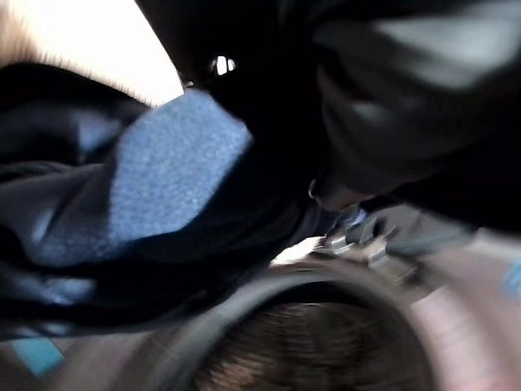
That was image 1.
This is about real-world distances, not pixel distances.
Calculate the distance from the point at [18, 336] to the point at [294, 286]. Just about 14.3 in.
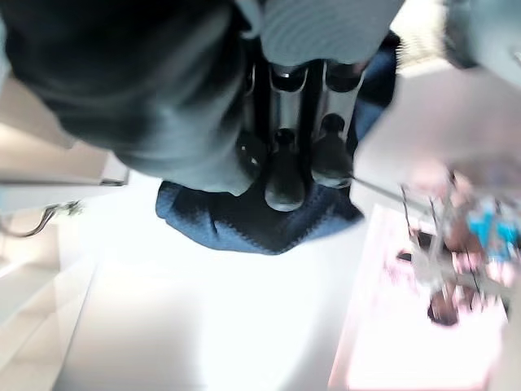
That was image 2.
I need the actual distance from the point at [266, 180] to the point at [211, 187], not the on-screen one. I get 0.8 in.
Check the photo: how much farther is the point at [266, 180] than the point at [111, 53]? 2.0 in, approximately.
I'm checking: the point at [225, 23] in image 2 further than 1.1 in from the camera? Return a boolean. True
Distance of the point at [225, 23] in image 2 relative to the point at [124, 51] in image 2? The distance is about 0.8 in.
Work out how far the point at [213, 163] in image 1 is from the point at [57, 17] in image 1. Just about 8.1 in.
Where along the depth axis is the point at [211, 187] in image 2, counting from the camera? About 3.6 in from the camera.
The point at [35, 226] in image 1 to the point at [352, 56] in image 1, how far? About 3.9 in apart.
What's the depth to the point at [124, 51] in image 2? 1.8 in from the camera.
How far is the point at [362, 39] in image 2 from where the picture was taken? Roughly 2.4 in.
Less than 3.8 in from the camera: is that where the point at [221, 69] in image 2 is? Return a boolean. True
